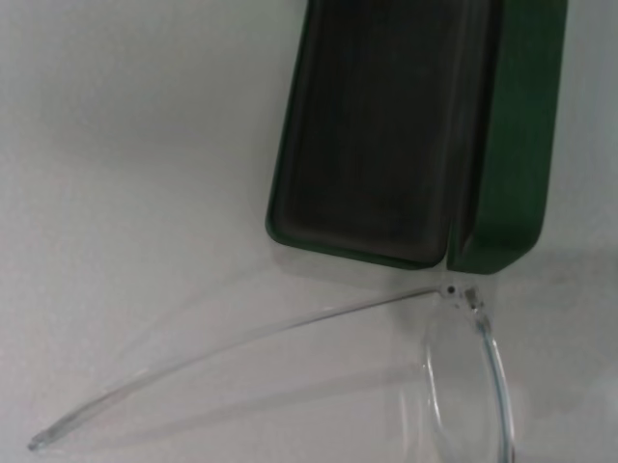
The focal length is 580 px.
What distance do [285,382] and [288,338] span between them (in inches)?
0.62

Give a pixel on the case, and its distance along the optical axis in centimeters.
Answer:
(386, 125), 21.5 centimeters

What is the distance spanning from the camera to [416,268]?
0.216 metres

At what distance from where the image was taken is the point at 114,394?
0.670 feet

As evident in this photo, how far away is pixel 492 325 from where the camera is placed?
22.5cm

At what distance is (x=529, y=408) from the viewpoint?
221 millimetres

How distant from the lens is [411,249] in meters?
0.210

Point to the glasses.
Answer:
(242,342)

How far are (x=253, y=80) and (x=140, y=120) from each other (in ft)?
0.152

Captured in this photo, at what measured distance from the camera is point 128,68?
0.738 feet

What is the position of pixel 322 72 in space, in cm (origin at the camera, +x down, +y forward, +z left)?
(-5.9, 21.6, -0.2)

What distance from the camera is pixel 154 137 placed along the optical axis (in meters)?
0.222

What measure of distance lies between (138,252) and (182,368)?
0.045 m

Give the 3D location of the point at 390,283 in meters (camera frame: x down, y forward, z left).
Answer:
(0.019, 0.223, -0.029)

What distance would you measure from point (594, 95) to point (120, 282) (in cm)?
20.8

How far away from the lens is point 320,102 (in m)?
0.214
